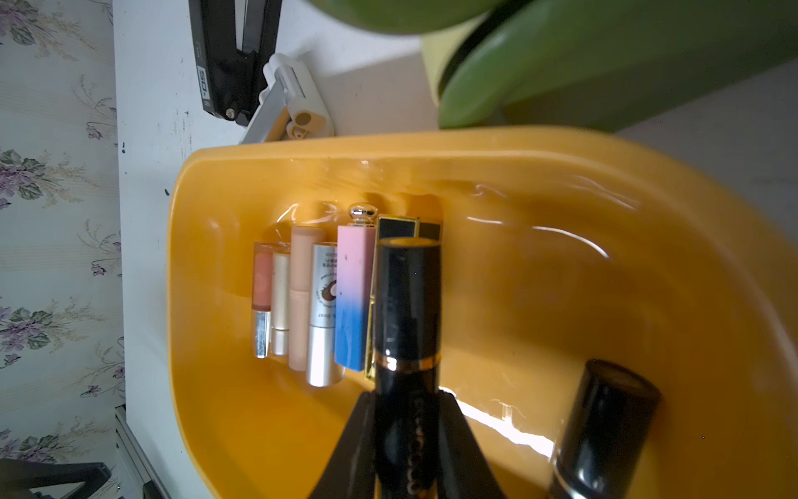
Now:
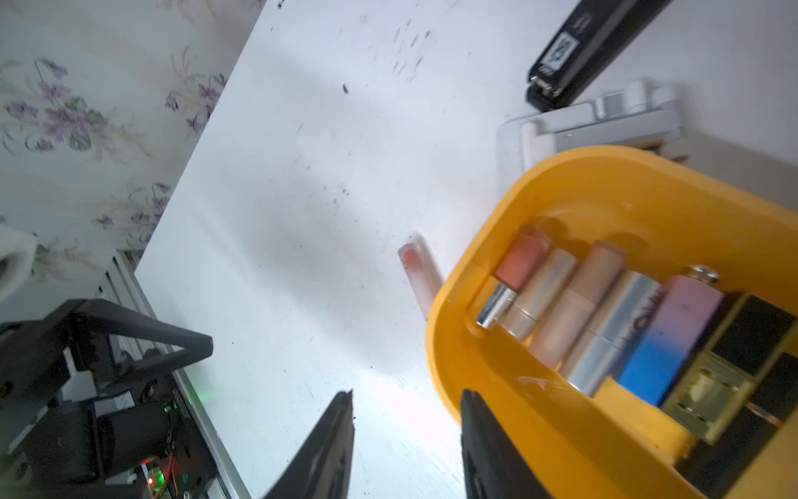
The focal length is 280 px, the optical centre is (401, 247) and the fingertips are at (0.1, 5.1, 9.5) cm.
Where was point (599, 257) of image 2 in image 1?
[295, 245]
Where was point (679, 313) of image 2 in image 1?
[344, 266]
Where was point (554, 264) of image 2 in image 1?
[277, 270]
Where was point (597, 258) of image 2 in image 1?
[295, 246]
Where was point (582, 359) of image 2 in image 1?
[312, 353]
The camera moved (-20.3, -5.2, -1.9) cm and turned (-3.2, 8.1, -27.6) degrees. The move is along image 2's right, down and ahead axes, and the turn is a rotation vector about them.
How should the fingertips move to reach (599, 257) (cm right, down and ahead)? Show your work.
Match in image 1: (295, 245)
Lens distortion: small
With the camera's turn undone = (295, 245) rotated by (3.2, -8.1, 27.6) degrees = (266, 167)
Disparity in x = 266 − 599 = -333 px
Pixels from centre = 266 − 401 = -135 px
Depth = (focal length × move right − pixels from centre × move ahead) ÷ disparity = (280 × (-20.3) − (-135) × (-1.9)) ÷ (-333) = (-5684 − 256.5) ÷ (-333) = -5940.5 ÷ (-333) = 17.8 cm
Right of the camera = (x − centre x) × depth ÷ focal length = (599 − 401) × 17.8 ÷ 280 = 12.6 cm
Down from the camera = (y − centre y) × depth ÷ focal length = (257 − 247) × 17.8 ÷ 280 = 0.6 cm
Offset = (right, down, depth) − fingertips = (12.6, 0.6, 17.8) − (0.1, 5.1, 9.5) = (12.5, -4.5, 8.3) cm
Is that point where the fingertips would close? no
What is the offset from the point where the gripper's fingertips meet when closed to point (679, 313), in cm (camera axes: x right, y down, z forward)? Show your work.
Match in image 1: (344, 266)
Lens distortion: small
With the camera's turn undone = (344, 266) rotated by (3.2, -8.1, 27.6) degrees = (304, 212)
Disparity in x = 304 − 679 = -375 px
Pixels from centre = 304 − 401 = -97 px
Depth = (focal length × move right − pixels from centre × move ahead) ÷ disparity = (280 × (-20.3) − (-97) × (-1.9)) ÷ (-375) = (-5684 − 184.3) ÷ (-375) = -5868.3 ÷ (-375) = 15.6 cm
Right of the camera ≈ 15.5 cm
Down from the camera ≈ 3.4 cm
Offset = (right, down, depth) − fingertips = (15.5, 3.4, 15.6) − (0.1, 5.1, 9.5) = (15.4, -1.7, 6.1) cm
Is that point where the fingertips would close? no
